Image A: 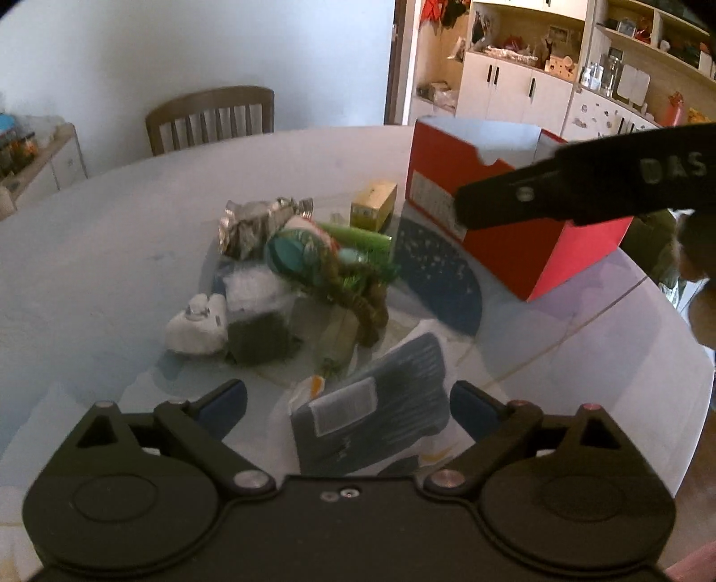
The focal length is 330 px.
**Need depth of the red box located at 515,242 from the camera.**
26.1 cm

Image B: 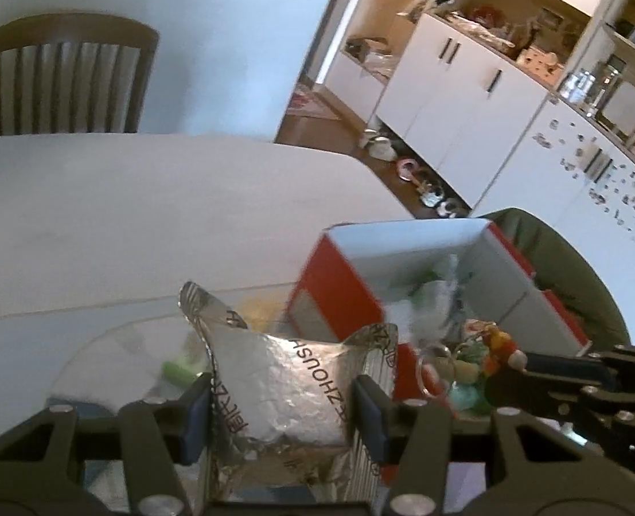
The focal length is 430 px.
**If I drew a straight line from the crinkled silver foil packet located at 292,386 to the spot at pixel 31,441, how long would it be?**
7.7 cm

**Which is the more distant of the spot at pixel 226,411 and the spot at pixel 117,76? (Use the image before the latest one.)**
the spot at pixel 117,76

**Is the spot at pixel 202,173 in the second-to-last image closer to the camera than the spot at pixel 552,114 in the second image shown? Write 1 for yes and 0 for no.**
1

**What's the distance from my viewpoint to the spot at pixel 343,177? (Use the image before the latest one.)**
43.5 cm

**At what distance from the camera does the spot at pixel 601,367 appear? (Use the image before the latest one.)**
23.7 cm

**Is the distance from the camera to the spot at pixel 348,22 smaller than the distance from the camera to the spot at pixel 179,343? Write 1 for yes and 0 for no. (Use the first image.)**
0

